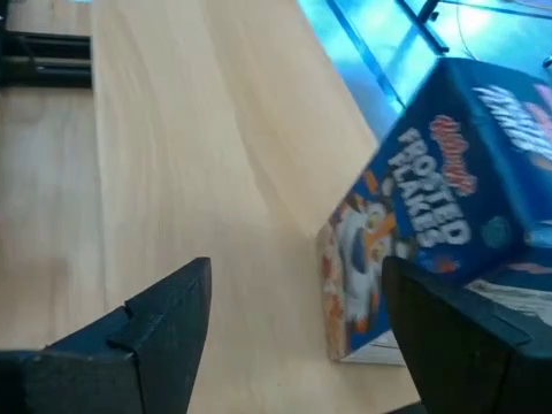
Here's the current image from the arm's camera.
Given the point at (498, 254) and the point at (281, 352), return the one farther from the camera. the point at (281, 352)
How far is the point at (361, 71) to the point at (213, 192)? 232.7 cm
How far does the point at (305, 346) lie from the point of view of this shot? 18.0 cm
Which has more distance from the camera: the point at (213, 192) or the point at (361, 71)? the point at (361, 71)
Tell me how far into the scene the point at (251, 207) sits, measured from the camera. 21.8 cm
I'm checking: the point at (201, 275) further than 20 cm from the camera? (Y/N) N
